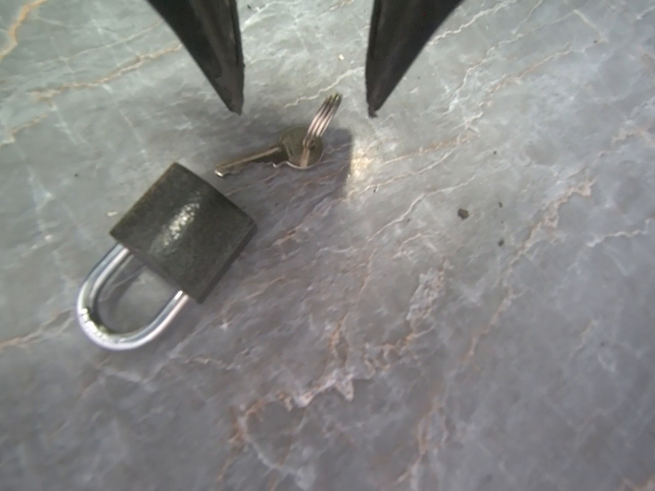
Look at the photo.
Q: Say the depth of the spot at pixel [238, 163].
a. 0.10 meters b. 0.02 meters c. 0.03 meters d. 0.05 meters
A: a.
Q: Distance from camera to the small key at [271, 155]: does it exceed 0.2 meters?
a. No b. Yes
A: a.
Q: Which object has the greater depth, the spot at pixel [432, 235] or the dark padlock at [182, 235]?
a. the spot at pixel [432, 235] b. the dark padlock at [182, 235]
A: a.
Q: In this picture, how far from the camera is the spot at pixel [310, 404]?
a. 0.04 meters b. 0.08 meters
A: b.
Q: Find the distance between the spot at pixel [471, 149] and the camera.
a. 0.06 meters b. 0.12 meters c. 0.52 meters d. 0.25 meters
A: b.
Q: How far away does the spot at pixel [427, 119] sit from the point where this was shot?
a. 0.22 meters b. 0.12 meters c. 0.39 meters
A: b.
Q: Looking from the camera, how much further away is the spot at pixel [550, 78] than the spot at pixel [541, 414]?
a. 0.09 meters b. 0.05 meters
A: b.
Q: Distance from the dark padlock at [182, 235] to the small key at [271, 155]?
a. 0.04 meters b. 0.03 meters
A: a.
